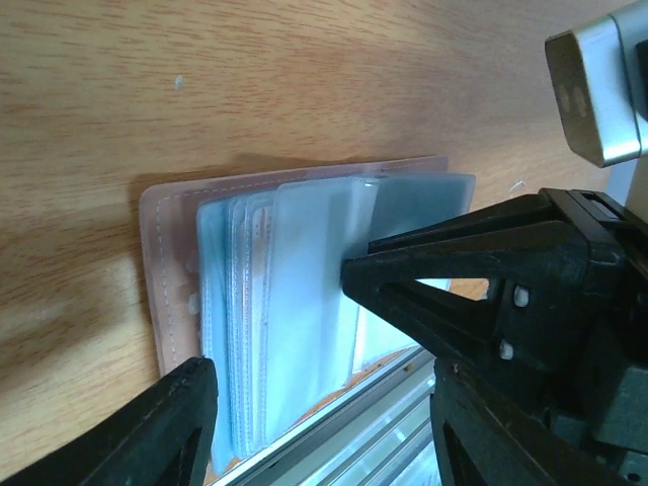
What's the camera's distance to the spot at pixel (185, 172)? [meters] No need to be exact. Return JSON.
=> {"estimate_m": 0.11}
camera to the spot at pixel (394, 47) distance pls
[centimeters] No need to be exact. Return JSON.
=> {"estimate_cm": 16}
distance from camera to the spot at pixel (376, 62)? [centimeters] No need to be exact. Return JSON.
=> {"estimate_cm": 15}
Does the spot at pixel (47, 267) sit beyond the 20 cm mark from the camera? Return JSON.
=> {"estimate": false}
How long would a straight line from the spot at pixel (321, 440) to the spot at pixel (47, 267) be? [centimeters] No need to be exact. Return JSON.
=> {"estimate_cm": 17}
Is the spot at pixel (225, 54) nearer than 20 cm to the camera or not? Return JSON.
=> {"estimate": true}
